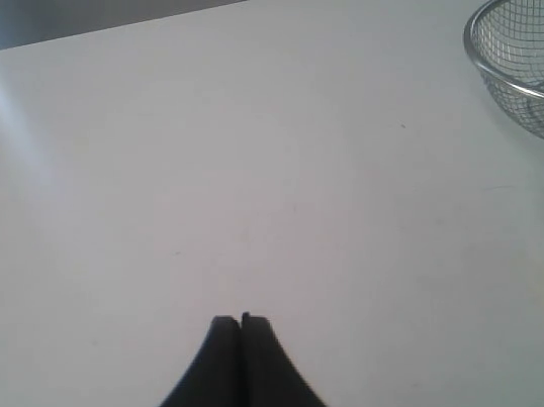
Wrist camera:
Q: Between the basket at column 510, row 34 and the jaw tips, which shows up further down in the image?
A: The jaw tips.
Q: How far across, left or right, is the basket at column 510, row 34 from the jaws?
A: 215 mm right.
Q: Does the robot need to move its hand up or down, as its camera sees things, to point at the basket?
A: Up.
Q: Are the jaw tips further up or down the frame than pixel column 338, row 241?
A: Down.
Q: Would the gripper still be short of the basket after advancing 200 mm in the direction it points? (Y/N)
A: Y.
